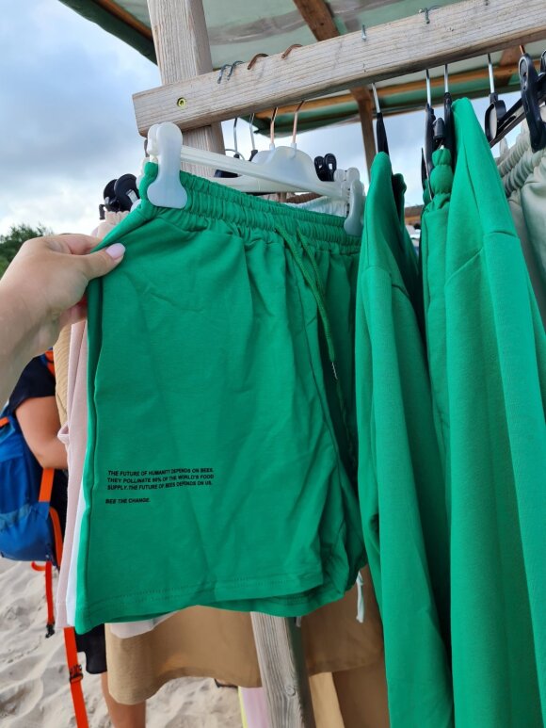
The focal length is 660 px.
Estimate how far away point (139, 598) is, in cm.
59.4
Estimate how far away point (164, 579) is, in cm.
60.9
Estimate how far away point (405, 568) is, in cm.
55.6
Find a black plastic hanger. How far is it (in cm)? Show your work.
Position in the image: (431, 129)
Opposite edges: (427, 69), (429, 178)
Size in the image = √((429 - 427)² + (178 - 69)²) = 109 px
Real size ≈ 10.9 cm
Depth = focal length · real size / size in the image = 660 · 10.9 / 109 = 66.0 cm
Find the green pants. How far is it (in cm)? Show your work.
Position in the image: (219, 412)
Opposite edges: (204, 601), (238, 194)
Size in the image = √((238 - 204)² + (601 - 194)²) = 408 px
Real size ≈ 39.7 cm
Depth = focal length · real size / size in the image = 660 · 39.7 / 408 = 64.2 cm
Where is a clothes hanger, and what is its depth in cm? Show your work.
Position in the image: (252, 170)
Opposite edges: (151, 157), (363, 195)
Size in the image = √((363 - 151)² + (195 - 157)²) = 215 px
Real size ≈ 23.1 cm
Depth = focal length · real size / size in the image = 660 · 23.1 / 215 = 70.9 cm
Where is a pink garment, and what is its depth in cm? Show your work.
Position in the image: (78, 427)
Opposite edges: (58, 624), (106, 212)
Size in the image = √((106 - 58)² + (624 - 212)²) = 415 px
Real size ≈ 41.3 cm
Depth = focal length · real size / size in the image = 660 · 41.3 / 415 = 65.7 cm
